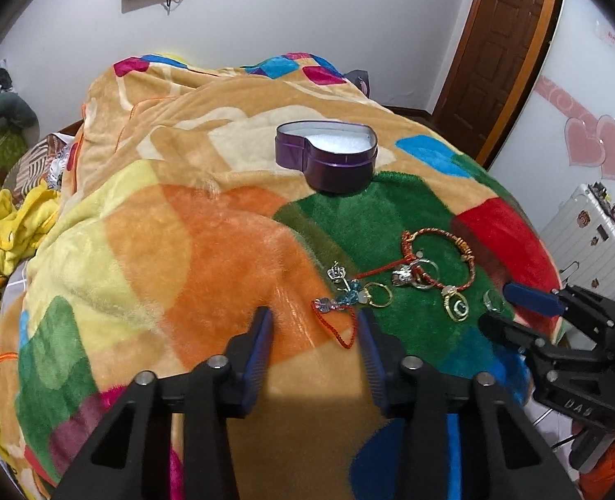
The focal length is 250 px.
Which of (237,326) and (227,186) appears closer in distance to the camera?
(237,326)

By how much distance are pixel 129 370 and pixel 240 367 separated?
7.6 cm

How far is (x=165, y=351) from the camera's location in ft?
0.337

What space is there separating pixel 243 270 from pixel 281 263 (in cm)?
2.2

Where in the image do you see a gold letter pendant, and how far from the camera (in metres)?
(457,307), 0.141 metres

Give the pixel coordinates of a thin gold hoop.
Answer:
[377,293]

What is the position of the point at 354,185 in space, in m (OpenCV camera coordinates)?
(0.038, -0.053, 0.201)

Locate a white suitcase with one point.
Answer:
[583,241]

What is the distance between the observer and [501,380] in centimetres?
11.0

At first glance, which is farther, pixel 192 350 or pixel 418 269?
pixel 418 269

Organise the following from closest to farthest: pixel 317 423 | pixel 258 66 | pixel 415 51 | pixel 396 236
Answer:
1. pixel 317 423
2. pixel 396 236
3. pixel 258 66
4. pixel 415 51

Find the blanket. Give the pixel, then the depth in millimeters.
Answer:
(171, 241), 118 millimeters

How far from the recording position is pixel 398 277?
15.0 cm

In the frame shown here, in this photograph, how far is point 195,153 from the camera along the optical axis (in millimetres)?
227

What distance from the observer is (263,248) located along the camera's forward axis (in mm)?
134

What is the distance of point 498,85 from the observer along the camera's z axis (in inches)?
43.27

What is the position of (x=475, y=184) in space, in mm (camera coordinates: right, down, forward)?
(195, -77, 241)

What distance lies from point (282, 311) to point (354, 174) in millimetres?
126

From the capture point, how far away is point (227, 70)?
642 mm

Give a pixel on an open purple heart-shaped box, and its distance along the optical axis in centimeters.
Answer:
(327, 155), 18.5 centimeters

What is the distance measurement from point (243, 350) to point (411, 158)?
10.58 inches

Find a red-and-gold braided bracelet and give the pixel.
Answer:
(439, 255)

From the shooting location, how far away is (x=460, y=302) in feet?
0.466
